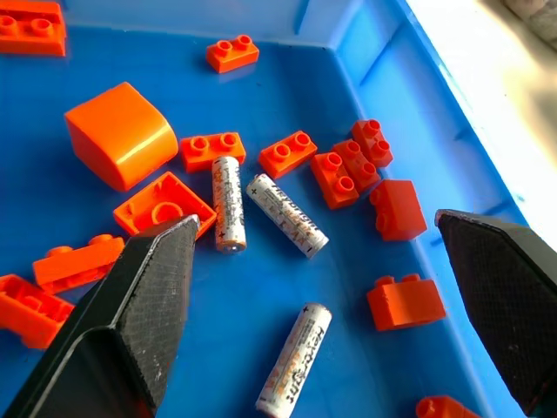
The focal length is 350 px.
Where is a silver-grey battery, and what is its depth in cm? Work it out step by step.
Position in the image: (227, 187)
Opposite edges: (225, 157), (231, 252)
Size in the image = √((231 − 225)² + (252 − 157)²) = 95 px
Physical size ≈ 4.8 cm
Distance from the camera = focal length × physical size / size in the image = 350 × 4.8 / 95 = 17.7 cm
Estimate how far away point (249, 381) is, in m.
0.14
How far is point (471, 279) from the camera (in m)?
0.08
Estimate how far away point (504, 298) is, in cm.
7.0
